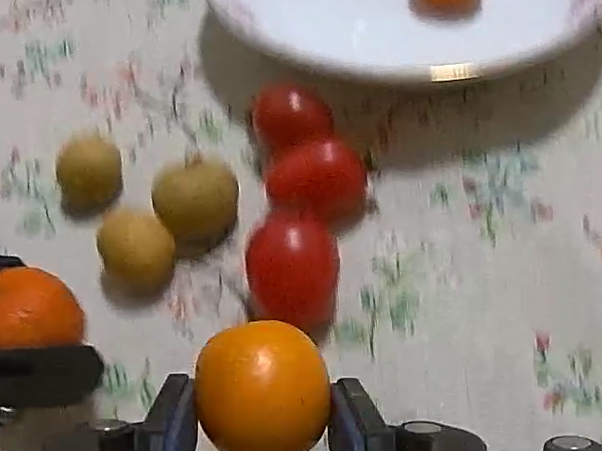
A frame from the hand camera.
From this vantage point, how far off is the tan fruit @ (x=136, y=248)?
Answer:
about 223 mm
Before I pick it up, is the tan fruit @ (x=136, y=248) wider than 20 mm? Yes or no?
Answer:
yes
